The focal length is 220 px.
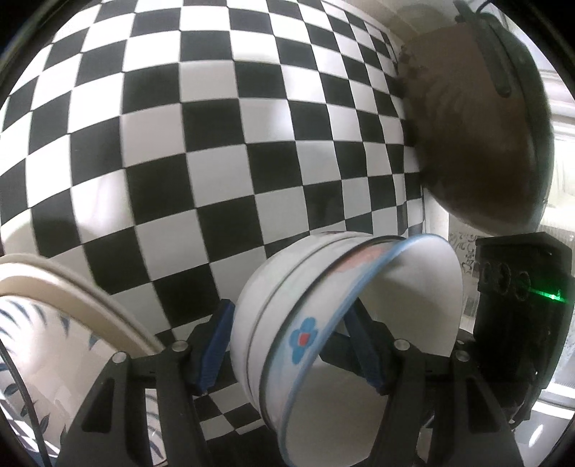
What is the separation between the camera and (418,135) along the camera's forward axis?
235 mm

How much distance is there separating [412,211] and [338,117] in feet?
0.552

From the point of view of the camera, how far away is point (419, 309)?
0.459 feet

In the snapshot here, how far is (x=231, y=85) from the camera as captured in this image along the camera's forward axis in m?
0.120

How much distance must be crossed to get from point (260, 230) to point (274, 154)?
0.056 metres

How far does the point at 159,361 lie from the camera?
0.063 meters

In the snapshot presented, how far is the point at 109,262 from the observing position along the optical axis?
101 millimetres

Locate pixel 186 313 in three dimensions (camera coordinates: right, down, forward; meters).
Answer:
(-0.071, 0.048, 0.133)

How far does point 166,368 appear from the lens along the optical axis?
0.060m

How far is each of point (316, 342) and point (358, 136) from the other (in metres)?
0.194

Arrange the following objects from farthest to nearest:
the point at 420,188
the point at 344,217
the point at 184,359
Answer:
1. the point at 420,188
2. the point at 344,217
3. the point at 184,359

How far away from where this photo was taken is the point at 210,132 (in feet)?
0.399

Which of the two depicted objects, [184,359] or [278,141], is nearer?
[184,359]

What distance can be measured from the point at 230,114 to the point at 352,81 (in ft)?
0.463

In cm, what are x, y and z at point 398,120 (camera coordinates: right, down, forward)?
(13.8, -15.6, 22.1)

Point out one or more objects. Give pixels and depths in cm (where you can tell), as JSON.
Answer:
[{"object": "checked cloth", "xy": [215, 143], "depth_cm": 12.5}, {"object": "blue-rimmed bowl", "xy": [302, 337], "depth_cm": 7.0}, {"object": "leaf-pattern plate", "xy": [54, 341]}]

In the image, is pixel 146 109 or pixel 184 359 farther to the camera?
pixel 146 109

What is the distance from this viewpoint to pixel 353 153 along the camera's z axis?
188 mm
